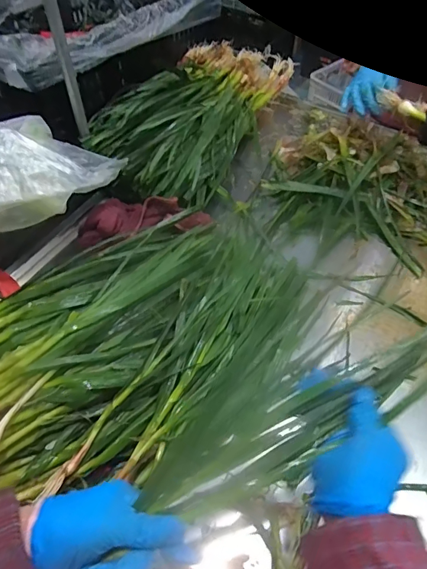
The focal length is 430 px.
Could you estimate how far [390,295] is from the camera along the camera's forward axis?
761mm

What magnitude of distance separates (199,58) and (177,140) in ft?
1.114

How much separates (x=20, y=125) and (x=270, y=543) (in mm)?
755

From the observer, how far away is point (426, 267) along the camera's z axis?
79.1 cm

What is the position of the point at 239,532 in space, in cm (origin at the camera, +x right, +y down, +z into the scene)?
(3.2, 30.5, 52.9)

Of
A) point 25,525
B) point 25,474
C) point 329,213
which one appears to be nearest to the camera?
point 25,525

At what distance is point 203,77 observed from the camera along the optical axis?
3.277 feet

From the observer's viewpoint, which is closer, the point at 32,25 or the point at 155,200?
the point at 155,200

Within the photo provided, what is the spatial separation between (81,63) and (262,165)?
428 mm

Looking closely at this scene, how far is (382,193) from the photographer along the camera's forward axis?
0.858 meters

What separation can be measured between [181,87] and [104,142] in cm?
25.4

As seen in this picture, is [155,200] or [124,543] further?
[155,200]

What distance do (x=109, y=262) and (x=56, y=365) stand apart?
0.205 metres

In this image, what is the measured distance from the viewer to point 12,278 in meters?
0.745

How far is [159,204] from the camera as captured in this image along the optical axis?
0.790 meters

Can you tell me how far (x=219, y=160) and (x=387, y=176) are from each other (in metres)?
0.340

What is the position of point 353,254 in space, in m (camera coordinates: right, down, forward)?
(0.262, -0.057, 0.806)

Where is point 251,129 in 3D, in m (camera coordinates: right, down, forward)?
(0.086, -0.356, 0.989)

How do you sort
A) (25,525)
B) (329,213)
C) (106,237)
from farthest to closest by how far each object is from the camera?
(329,213) → (106,237) → (25,525)

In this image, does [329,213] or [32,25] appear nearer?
[329,213]

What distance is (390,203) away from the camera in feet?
2.824

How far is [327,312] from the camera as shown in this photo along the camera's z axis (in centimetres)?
73.6

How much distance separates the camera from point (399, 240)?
2.672 ft
